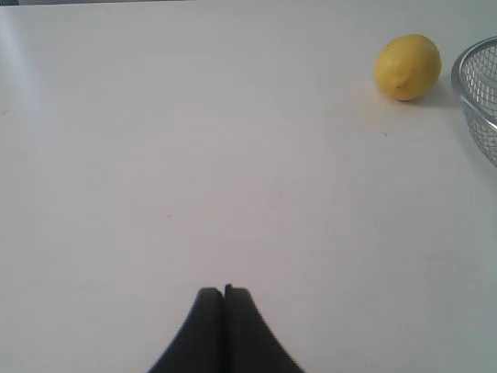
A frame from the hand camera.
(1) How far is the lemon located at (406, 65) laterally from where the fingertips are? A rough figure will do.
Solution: Right: 15 cm.
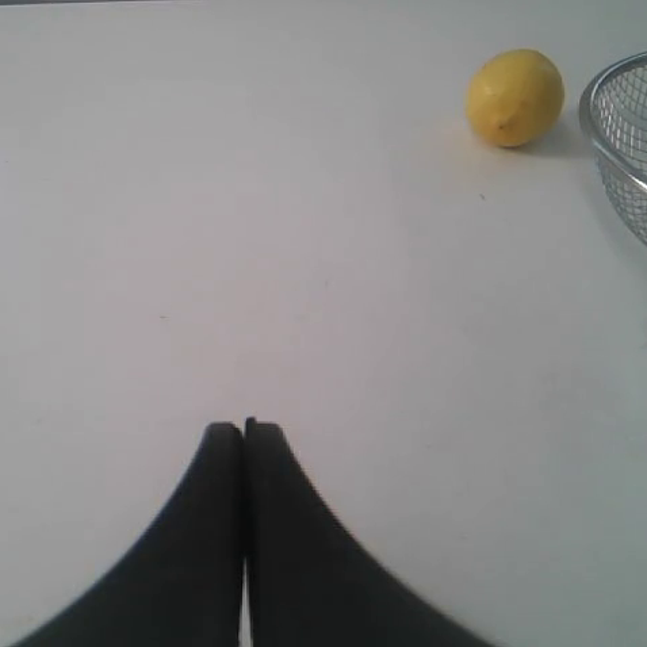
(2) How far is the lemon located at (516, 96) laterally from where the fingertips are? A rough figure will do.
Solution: Right: 15 cm.
